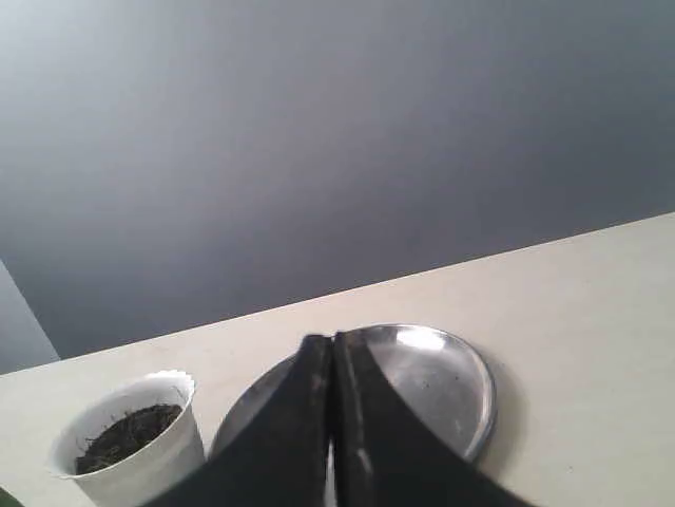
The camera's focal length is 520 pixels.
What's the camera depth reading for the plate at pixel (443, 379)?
~18.6 inches.
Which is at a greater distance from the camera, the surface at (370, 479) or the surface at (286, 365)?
The surface at (286, 365).
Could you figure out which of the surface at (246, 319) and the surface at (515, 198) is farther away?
The surface at (515, 198).
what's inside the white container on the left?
there's dark, soil-like stuff in the white container.
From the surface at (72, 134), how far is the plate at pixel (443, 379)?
~31.7 inches.
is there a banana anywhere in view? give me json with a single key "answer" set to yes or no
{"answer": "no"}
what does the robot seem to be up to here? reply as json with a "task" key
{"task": "reaching toward the round metal plate on the table, maybe to pick it up or place something on it"}
